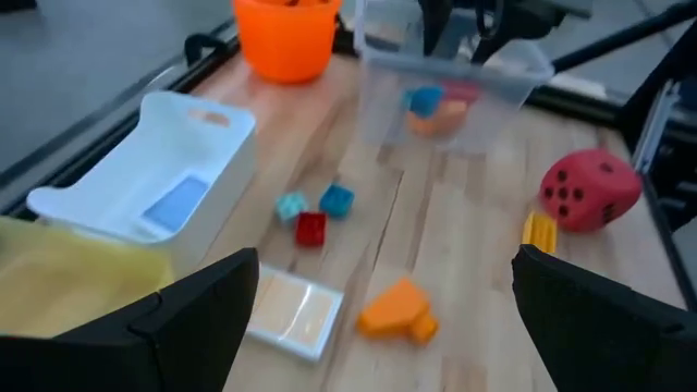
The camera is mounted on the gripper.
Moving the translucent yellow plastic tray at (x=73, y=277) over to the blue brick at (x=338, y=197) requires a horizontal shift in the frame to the right.
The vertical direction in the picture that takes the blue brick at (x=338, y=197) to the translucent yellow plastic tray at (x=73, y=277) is down.
